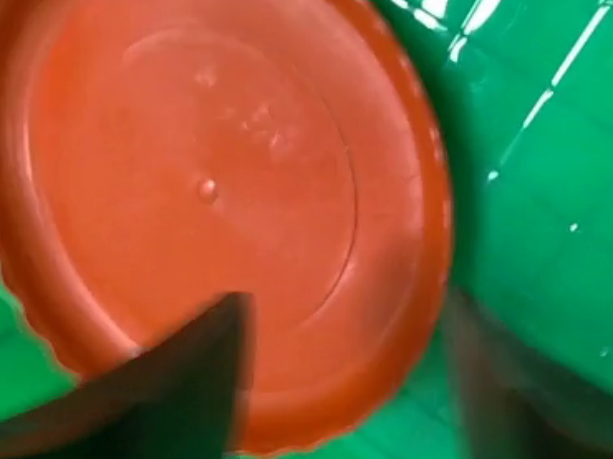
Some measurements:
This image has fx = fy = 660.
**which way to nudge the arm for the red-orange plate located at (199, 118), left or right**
left

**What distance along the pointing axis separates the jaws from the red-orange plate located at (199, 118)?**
7.2 centimetres

